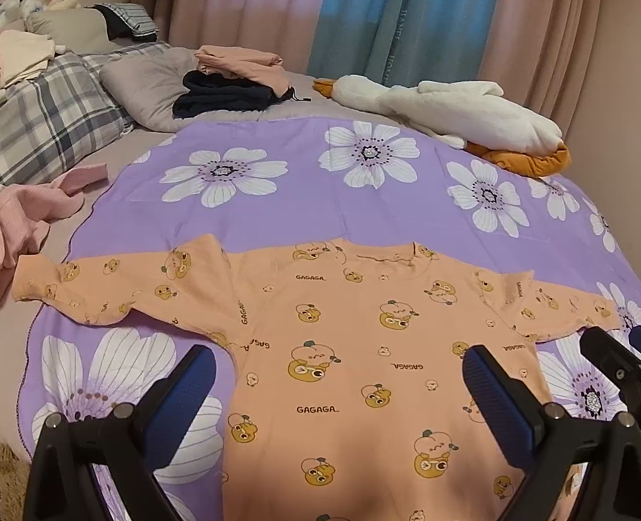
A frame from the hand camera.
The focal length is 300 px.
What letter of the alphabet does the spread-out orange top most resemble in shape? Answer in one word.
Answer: T
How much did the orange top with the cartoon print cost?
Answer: The photo doesn't show a price, so I can't tell how much it cost.
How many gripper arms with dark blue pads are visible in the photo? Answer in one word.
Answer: Two
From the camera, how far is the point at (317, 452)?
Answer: 7.6 inches.
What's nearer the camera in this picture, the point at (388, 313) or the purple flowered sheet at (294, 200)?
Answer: The point at (388, 313).
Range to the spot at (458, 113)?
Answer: 26.1 inches.
